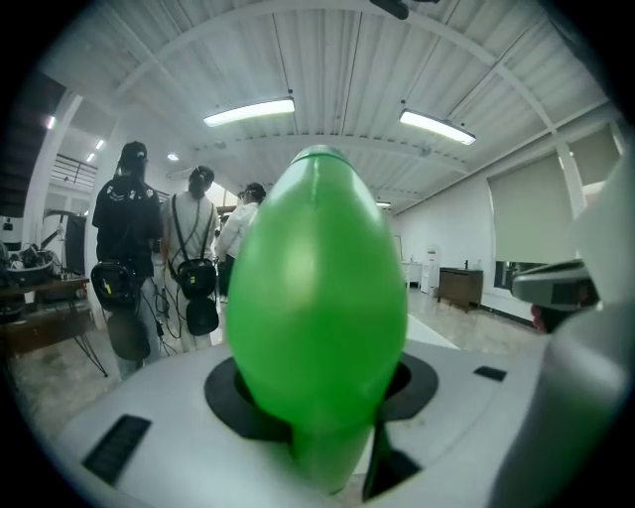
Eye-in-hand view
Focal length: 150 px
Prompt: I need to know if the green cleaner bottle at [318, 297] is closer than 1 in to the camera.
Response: Nope.

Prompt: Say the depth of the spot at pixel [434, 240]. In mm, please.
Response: ~3733 mm.

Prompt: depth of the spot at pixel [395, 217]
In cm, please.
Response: ~558.6 cm.

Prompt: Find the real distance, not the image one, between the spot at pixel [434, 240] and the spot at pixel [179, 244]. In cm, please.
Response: ~519.8 cm.

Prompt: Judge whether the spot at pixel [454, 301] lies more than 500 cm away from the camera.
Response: Nope.

